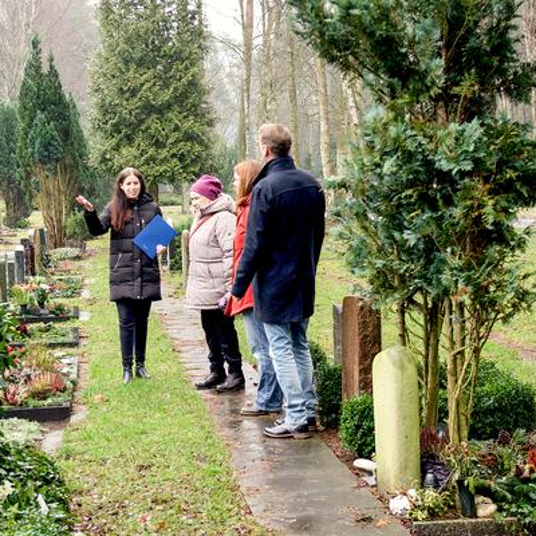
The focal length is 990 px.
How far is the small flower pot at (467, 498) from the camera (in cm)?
519.5
